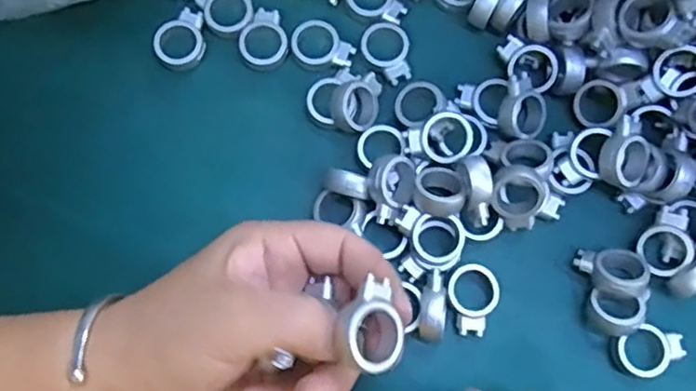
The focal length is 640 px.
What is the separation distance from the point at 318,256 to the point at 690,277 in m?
0.19

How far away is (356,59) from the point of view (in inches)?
13.62

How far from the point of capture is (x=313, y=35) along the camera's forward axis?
1.146ft

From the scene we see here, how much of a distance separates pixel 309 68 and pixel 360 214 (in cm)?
8.7

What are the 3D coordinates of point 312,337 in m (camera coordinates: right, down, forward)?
(-0.013, 0.050, 0.227)

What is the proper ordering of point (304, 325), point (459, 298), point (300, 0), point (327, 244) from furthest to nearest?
point (300, 0)
point (459, 298)
point (327, 244)
point (304, 325)

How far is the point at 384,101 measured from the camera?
340 millimetres

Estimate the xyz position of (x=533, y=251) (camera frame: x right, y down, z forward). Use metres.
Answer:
(0.095, 0.029, 0.327)

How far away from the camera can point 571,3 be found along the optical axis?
0.34 meters

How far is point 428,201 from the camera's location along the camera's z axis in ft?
1.01

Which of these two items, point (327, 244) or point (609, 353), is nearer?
point (327, 244)

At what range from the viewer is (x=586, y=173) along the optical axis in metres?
0.32

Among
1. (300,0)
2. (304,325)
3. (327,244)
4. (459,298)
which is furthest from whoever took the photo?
(300,0)

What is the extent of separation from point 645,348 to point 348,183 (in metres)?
0.17

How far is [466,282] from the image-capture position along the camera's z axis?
31.8 cm

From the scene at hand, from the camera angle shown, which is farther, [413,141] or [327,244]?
[413,141]

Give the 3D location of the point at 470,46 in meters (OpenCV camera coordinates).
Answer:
(0.068, -0.083, 0.353)

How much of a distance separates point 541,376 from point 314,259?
0.457ft

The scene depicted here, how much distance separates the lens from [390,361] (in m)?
0.23

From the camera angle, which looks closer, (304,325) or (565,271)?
(304,325)

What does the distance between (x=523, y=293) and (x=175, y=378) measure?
0.18 metres

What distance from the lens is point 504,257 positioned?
32.7cm

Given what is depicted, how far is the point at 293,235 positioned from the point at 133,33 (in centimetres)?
16.8
